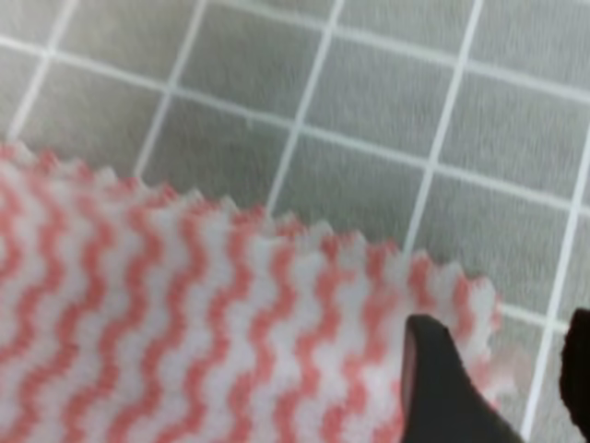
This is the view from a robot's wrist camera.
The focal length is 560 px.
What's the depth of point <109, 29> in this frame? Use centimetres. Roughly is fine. about 22 centimetres
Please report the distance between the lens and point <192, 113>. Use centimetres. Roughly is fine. about 21 centimetres
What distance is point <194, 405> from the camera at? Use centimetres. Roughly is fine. about 18 centimetres
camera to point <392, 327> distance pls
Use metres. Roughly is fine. about 0.19 metres
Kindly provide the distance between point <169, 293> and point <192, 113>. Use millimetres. about 68 millimetres
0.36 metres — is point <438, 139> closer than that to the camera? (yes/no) yes
